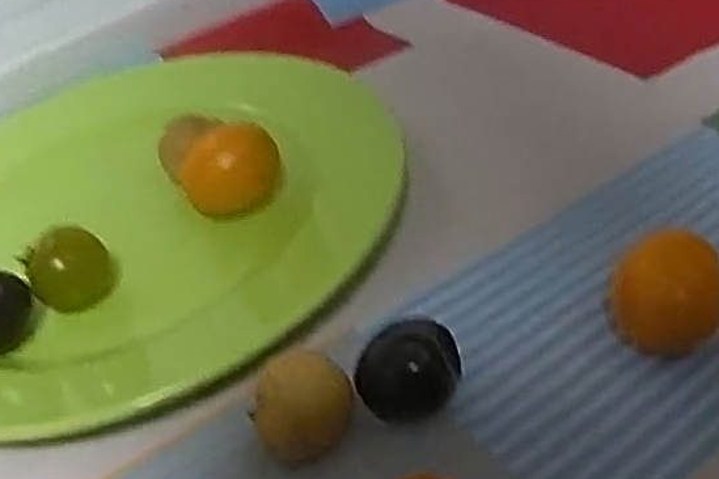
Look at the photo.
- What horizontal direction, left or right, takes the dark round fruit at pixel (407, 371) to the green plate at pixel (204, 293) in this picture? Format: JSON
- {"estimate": "left"}
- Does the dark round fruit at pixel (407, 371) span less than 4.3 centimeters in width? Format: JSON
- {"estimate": true}
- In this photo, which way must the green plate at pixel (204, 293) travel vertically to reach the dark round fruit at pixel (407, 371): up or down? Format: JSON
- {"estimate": "down"}
